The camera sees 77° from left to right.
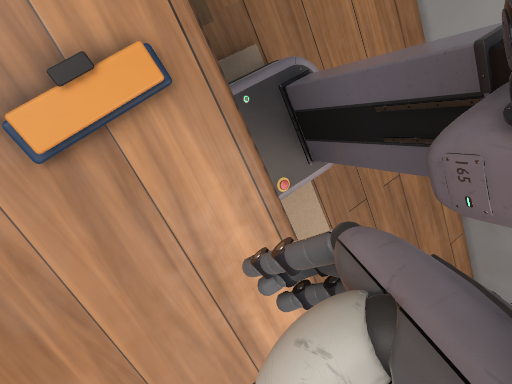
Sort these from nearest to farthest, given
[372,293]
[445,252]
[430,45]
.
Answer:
[372,293] < [430,45] < [445,252]

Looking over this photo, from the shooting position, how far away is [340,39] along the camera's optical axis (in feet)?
4.43

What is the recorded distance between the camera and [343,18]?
1.34 metres

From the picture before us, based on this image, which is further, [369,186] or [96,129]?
[369,186]

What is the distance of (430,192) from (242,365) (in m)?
1.65

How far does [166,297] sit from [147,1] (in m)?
0.35

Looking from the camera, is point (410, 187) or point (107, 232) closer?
point (107, 232)

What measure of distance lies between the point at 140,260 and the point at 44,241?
0.343 feet

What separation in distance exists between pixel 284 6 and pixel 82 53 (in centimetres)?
110.8

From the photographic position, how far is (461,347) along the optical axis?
0.06 m

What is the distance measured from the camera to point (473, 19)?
1349mm

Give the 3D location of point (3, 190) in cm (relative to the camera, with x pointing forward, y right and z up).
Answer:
(32.4, -25.6, 0.2)

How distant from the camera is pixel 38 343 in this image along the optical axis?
1.190 ft

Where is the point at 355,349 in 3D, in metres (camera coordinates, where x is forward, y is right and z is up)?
(0.069, 0.022, -0.034)

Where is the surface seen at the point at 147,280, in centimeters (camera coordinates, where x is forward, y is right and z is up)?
(40.5, -13.8, -11.2)

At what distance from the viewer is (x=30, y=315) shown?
0.35 meters

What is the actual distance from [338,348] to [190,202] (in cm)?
35.7

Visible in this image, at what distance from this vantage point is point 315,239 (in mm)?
130

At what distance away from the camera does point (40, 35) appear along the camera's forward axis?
0.32m

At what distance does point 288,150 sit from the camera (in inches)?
40.64

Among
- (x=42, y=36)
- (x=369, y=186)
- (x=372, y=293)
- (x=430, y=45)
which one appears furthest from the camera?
(x=369, y=186)

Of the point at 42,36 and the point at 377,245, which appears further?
the point at 42,36

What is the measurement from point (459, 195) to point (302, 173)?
0.67m
